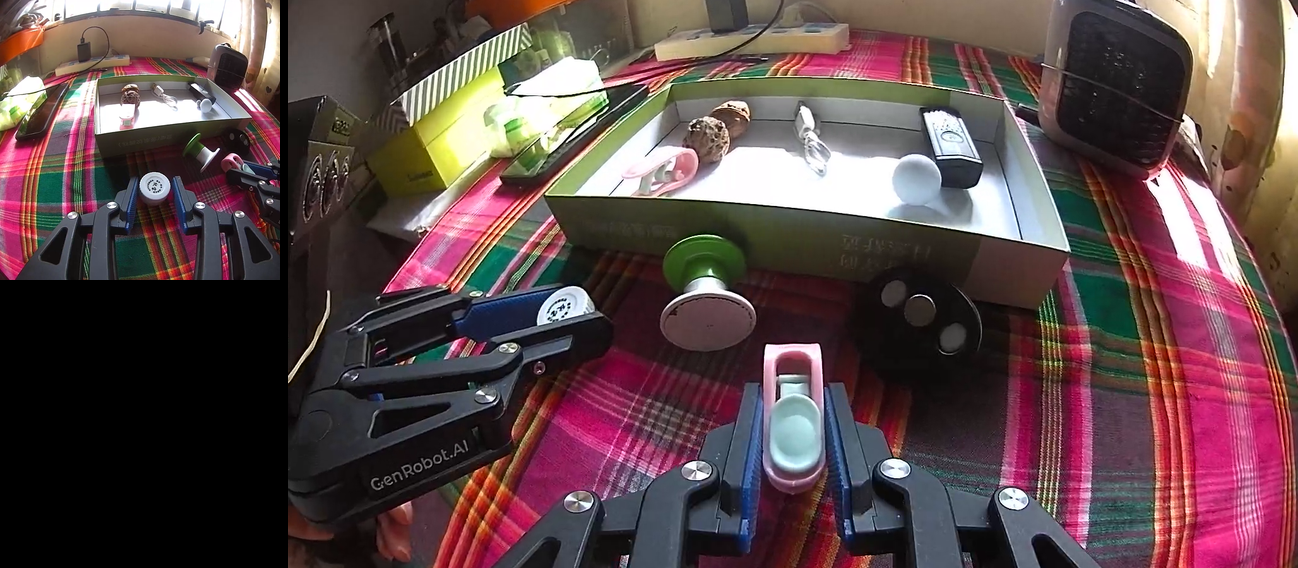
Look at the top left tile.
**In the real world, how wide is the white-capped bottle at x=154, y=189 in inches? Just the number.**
1

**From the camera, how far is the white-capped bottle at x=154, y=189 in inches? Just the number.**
4

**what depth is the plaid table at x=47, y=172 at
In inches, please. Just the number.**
5

